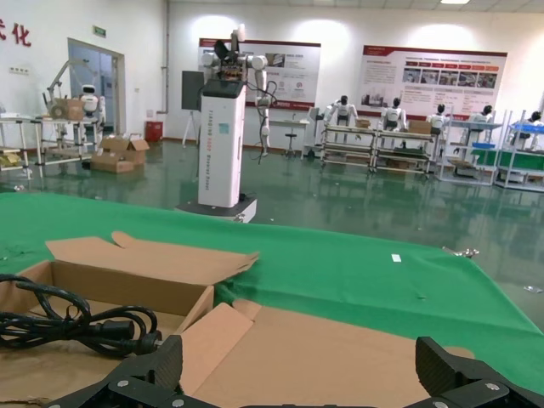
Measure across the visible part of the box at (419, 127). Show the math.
Physical size ≈ 35.7 cm
Edges: (409, 126), (430, 128)
Size in the image = √((430 − 409)² + (128 − 126)²) = 21 px
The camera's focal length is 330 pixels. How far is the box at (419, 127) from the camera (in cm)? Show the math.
Distance from the camera = focal length × physical size ÷ size in the image = 330 × 35.7 ÷ 21 = 561.0 cm
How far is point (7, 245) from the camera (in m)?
0.617
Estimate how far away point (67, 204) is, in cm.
87.2
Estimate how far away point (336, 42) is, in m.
6.209
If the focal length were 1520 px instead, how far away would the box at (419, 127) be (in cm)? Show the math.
Distance from the camera = focal length × physical size ÷ size in the image = 1520 × 35.7 ÷ 21 = 2584.0 cm
